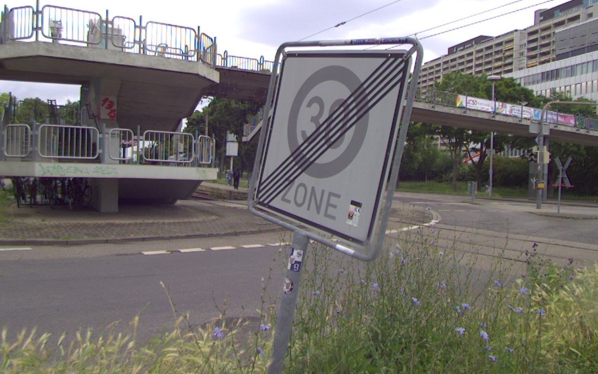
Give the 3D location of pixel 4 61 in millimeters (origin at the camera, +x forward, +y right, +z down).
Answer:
(11877, -7851, -3212)

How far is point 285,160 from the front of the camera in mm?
2457

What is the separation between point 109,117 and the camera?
14405mm

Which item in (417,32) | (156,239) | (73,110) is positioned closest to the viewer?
(417,32)

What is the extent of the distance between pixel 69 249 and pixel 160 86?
315 inches

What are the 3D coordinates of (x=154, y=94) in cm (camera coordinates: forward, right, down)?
(1521, -479, -295)

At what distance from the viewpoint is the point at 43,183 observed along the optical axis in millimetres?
13958

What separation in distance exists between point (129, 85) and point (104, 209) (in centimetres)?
387

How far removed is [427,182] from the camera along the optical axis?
71388mm

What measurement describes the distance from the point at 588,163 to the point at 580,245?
5420 cm

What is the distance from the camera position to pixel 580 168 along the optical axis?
59.2 metres

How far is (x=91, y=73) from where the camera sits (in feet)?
44.4

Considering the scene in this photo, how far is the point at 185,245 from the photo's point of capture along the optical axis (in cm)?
922

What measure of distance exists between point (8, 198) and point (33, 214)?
18.4 feet

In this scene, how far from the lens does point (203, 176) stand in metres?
13.7

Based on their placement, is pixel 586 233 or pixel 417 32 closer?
pixel 417 32

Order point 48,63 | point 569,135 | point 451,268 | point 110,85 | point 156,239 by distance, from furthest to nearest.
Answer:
point 569,135 → point 110,85 → point 48,63 → point 156,239 → point 451,268

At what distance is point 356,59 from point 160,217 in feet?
38.0

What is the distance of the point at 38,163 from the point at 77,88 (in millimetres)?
11456

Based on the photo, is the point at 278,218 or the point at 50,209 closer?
the point at 278,218

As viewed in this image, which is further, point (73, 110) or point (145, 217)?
point (73, 110)

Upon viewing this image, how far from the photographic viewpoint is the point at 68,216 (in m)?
11.9

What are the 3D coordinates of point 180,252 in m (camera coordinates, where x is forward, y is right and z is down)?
(8.41, -2.14, 1.14)
